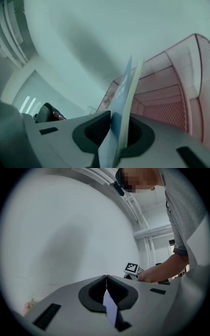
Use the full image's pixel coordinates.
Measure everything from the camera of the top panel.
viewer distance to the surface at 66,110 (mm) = 1152
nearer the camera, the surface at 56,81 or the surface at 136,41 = surface at 136,41
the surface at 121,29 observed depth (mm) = 178
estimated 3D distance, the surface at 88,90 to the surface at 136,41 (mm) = 689
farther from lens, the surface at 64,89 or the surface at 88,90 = surface at 64,89
